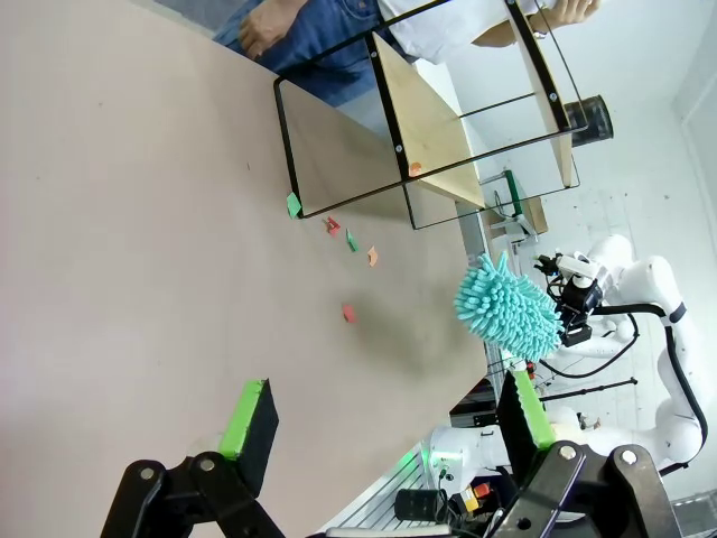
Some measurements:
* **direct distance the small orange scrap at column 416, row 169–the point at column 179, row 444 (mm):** 372
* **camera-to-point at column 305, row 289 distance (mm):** 495
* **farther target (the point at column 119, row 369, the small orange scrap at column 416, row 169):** small orange scrap at column 416, row 169
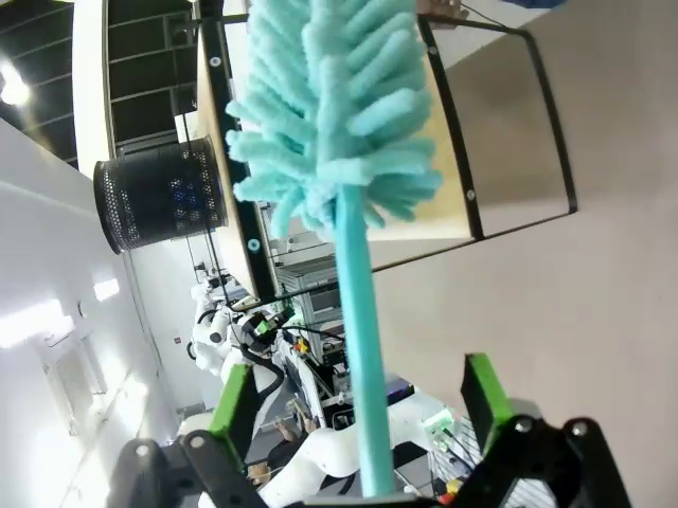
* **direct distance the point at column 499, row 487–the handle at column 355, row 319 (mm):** 73
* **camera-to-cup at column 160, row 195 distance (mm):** 284
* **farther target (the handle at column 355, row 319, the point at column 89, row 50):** point at column 89, row 50
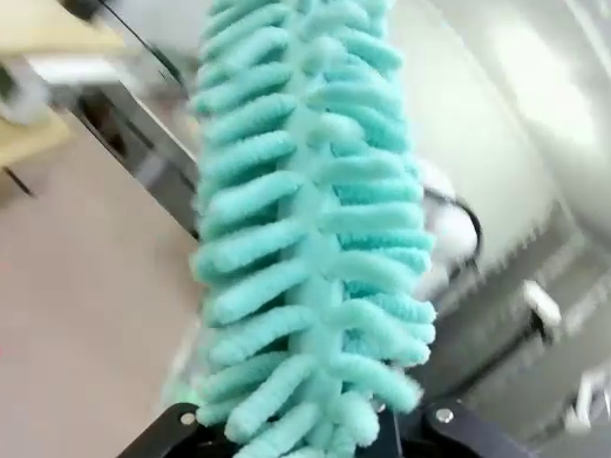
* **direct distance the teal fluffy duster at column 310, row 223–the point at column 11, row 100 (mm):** 590
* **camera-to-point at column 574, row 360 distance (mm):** 2360
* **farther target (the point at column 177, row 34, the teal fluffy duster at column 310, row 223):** point at column 177, row 34
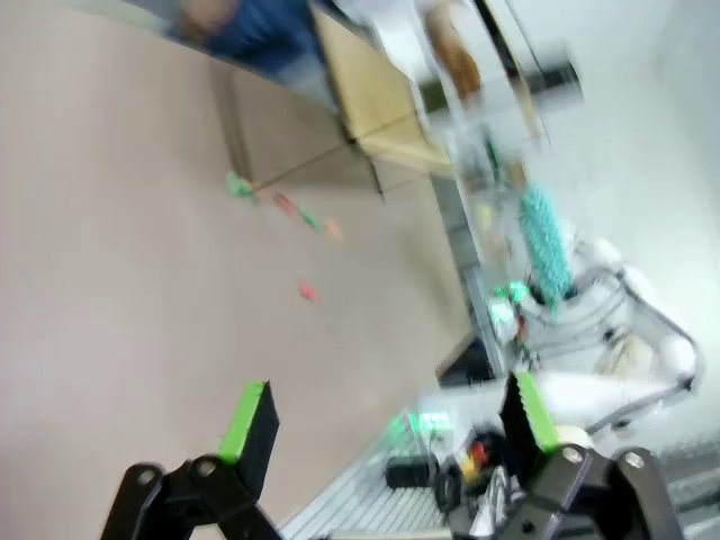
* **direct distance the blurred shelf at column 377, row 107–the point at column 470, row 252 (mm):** 1578
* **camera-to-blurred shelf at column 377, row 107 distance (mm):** 481
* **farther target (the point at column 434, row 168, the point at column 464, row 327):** point at column 464, row 327
